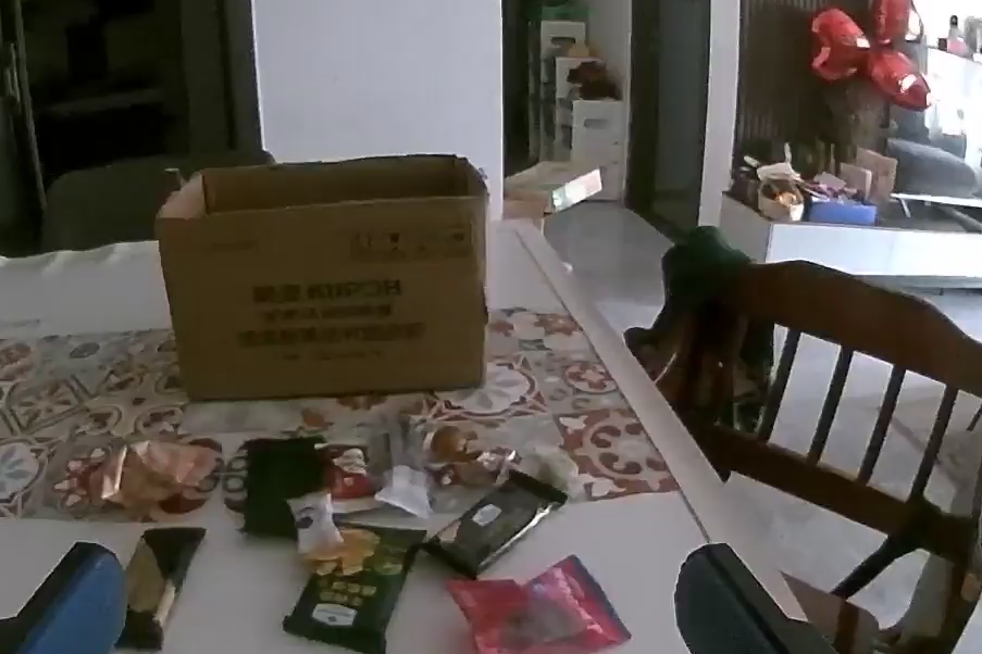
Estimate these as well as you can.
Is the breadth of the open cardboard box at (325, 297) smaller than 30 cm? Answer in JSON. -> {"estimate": true}
